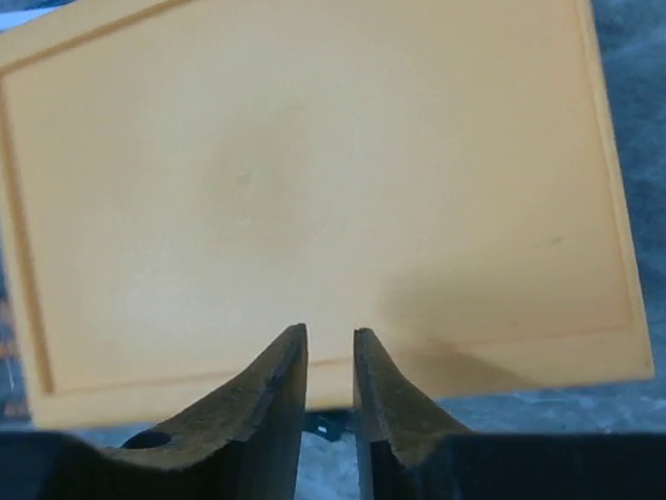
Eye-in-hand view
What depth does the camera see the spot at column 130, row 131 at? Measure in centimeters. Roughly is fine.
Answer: 21 centimeters
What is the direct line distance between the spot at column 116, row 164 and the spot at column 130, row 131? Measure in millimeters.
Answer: 13 millimeters
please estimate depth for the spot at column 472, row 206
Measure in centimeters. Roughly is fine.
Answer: 16 centimeters
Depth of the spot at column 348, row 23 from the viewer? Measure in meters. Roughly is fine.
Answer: 0.18 meters
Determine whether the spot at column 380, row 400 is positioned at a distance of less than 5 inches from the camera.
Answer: yes
